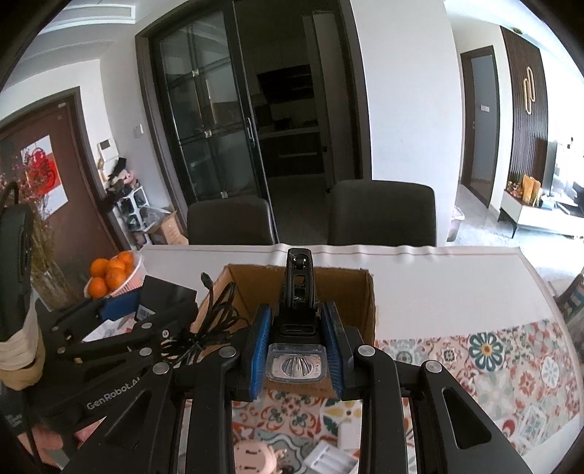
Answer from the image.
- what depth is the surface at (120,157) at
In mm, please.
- Approximately 1482 mm
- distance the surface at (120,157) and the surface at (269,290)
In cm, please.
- Approximately 214.7 cm
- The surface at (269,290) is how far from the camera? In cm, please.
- Approximately 37.3 cm
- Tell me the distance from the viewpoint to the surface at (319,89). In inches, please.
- Approximately 47.3 in
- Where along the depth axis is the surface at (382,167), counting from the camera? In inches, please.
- Approximately 47.7 in
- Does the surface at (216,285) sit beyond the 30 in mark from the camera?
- No
